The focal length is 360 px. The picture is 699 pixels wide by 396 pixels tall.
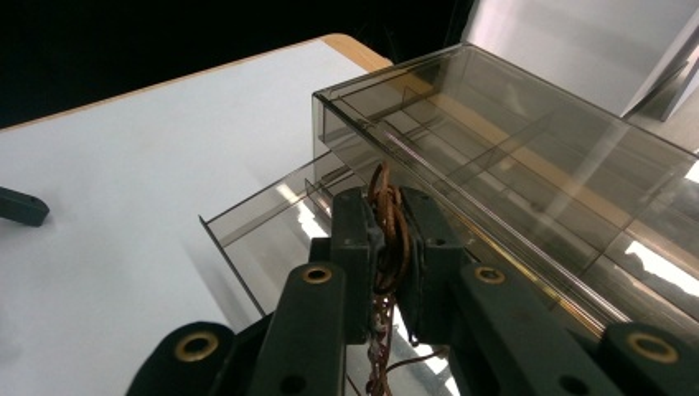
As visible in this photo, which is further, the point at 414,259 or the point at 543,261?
the point at 543,261

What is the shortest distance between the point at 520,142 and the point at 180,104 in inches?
12.59

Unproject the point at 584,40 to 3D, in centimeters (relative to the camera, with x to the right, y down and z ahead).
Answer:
(82.6, -55.1, 124.7)

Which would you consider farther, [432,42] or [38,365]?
[432,42]

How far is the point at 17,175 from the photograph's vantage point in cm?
29.0

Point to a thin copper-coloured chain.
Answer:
[388,226]

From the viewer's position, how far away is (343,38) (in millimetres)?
496

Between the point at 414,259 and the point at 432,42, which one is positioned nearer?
the point at 414,259

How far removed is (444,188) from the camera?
0.16 metres

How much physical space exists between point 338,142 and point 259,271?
105mm

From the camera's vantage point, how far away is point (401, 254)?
0.287 ft

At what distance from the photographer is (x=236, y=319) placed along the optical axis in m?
0.22

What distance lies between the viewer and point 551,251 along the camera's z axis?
13.8 centimetres

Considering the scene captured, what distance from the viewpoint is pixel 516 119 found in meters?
0.20

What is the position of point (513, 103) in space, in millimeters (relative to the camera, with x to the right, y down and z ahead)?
(97, -55, 210)

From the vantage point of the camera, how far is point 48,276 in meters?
0.23

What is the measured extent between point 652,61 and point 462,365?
1.52m

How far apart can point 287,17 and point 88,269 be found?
3.666 feet
